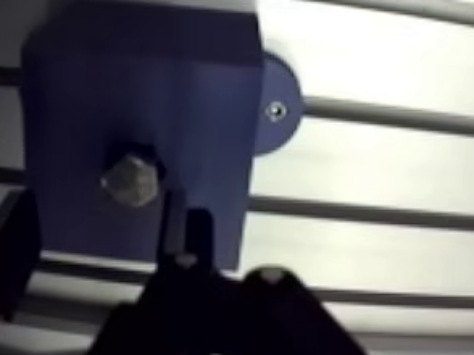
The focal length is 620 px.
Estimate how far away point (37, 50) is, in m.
0.180
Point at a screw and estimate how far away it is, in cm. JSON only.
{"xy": [278, 108], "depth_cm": 24.9}
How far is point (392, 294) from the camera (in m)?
0.309
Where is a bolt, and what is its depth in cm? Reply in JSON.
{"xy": [131, 178], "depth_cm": 18.9}
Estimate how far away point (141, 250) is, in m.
0.208
